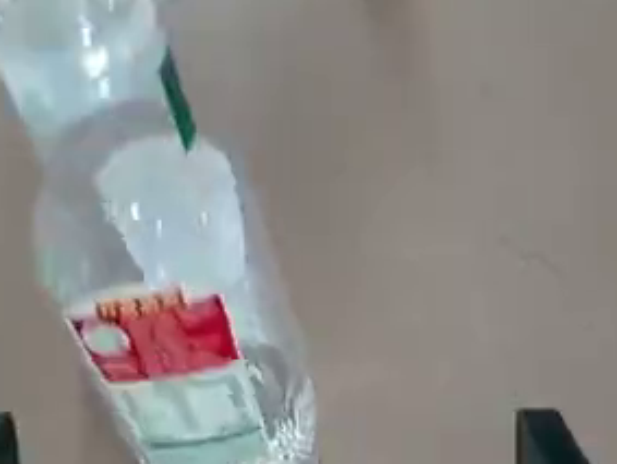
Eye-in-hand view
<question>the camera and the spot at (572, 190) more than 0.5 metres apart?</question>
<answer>nope</answer>
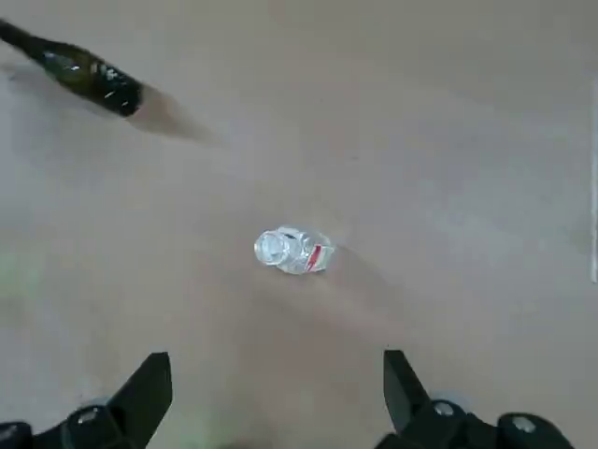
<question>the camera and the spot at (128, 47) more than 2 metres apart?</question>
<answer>nope</answer>
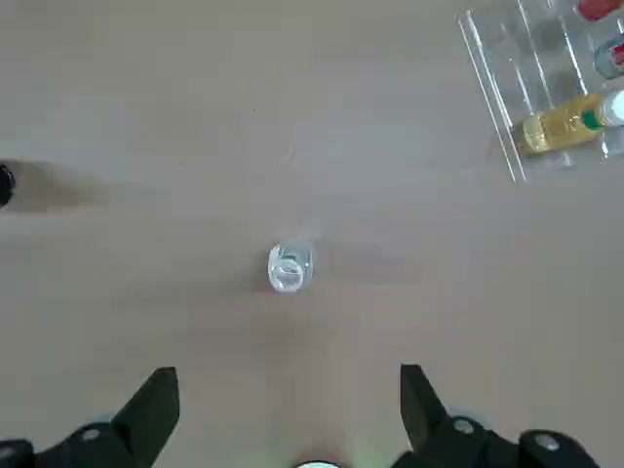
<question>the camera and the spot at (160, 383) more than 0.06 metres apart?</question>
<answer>yep</answer>
